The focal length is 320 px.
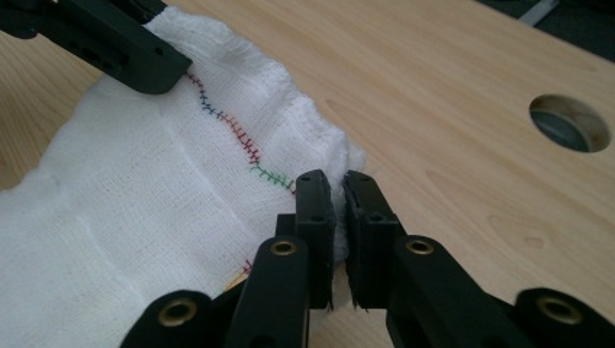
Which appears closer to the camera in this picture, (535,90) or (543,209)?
(543,209)

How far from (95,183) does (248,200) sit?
6.4cm

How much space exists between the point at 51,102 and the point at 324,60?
176 millimetres

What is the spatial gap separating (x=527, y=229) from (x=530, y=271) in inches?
0.89

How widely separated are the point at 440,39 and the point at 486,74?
4.6 centimetres

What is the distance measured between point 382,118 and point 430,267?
149 mm

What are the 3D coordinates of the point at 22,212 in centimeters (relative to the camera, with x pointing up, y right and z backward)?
(-1.6, -11.9, -13.1)

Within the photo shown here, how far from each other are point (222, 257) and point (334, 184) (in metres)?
0.040

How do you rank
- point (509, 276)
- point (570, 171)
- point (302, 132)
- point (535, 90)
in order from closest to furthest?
point (302, 132), point (509, 276), point (570, 171), point (535, 90)

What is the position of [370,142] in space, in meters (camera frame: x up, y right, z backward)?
(0.018, 0.038, -0.188)

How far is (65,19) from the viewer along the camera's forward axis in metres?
0.104

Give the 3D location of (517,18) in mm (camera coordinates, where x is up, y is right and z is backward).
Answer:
(676, 913, -1358)

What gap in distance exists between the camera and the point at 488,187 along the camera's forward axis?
0.176 metres

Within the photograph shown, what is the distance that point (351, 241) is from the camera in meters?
0.083

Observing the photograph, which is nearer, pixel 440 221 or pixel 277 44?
pixel 440 221

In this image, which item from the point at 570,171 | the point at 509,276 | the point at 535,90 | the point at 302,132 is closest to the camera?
the point at 302,132

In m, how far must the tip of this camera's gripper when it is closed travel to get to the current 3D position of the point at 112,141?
0.083

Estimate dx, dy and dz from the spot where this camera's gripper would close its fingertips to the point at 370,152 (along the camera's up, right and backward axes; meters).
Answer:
(0.019, 0.028, -0.072)

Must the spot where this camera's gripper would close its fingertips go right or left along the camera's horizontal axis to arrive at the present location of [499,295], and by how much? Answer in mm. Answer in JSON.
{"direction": "right", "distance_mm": 81}

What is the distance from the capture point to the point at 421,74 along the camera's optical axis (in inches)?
8.74

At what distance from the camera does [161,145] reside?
0.362 ft

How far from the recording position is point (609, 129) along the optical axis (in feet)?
0.668

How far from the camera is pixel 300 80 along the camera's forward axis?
0.213 m

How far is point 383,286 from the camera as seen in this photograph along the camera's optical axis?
7.5 centimetres

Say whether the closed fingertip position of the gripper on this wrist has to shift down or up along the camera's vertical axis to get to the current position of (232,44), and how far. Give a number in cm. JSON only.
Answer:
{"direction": "up", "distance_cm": 4.9}

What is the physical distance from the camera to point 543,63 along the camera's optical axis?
0.236m

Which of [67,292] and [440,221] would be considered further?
[440,221]
